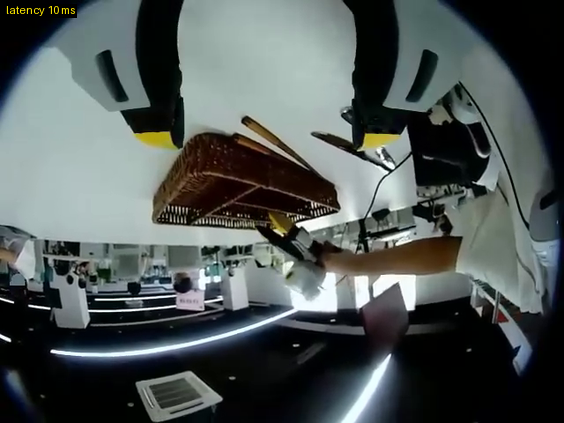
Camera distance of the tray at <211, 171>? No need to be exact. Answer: 18 cm.
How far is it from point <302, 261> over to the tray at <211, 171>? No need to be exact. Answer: 27 cm.
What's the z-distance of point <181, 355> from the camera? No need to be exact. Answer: 272 cm.
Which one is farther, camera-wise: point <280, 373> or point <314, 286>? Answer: Point <280, 373>.
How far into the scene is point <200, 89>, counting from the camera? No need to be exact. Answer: 12 cm.
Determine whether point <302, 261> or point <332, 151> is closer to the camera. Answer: Point <332, 151>.
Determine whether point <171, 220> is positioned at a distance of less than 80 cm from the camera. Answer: Yes.
